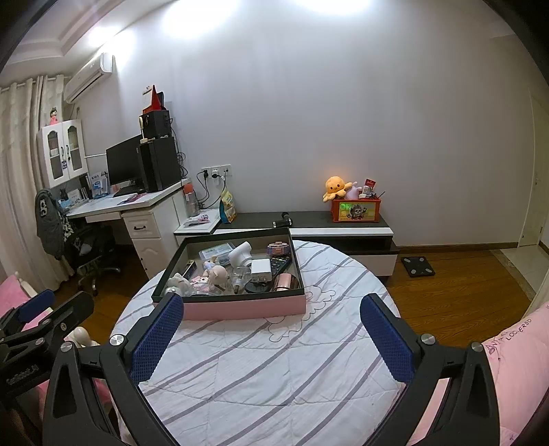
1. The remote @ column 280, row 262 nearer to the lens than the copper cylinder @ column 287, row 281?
No
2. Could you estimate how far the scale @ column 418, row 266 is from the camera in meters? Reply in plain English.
It's roughly 1.39 metres from the lens.
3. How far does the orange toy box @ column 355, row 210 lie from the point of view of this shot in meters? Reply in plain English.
I'd say 1.30 metres.
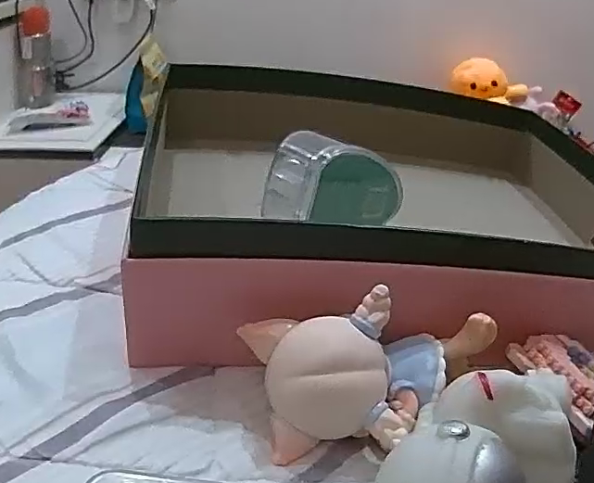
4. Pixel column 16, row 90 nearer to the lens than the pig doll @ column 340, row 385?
No
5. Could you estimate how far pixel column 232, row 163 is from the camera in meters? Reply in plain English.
It's roughly 0.36 metres from the lens.
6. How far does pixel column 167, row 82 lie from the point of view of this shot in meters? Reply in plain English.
I'd say 0.36 metres.
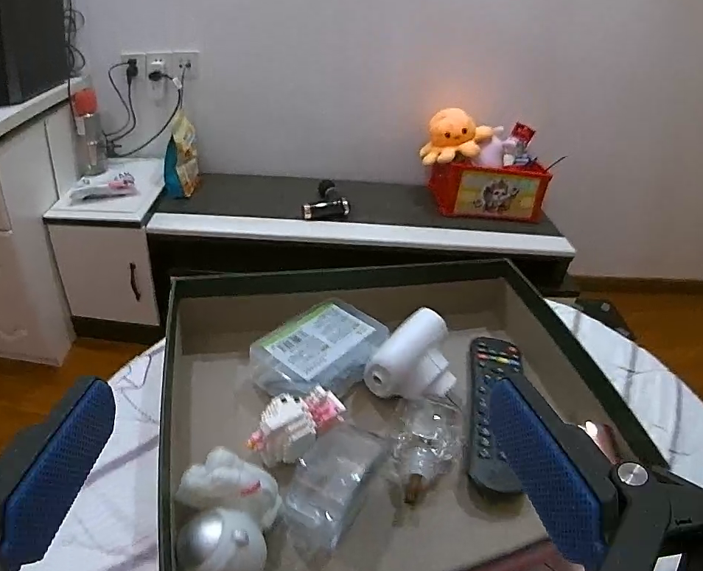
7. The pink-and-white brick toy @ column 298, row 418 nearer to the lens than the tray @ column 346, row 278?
Yes
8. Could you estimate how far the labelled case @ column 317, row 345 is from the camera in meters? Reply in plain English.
It's roughly 0.30 metres from the lens.
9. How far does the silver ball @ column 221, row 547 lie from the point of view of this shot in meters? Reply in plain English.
I'd say 0.17 metres.
